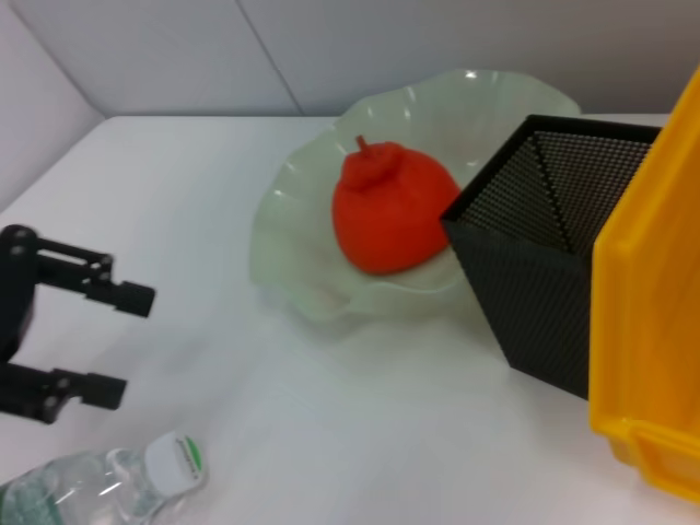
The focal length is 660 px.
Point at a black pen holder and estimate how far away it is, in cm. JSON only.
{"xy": [547, 284], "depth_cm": 26.1}
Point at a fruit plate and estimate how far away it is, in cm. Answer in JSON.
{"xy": [296, 252], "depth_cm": 44.9}
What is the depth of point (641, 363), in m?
0.238
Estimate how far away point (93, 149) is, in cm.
84.9
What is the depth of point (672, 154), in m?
0.236
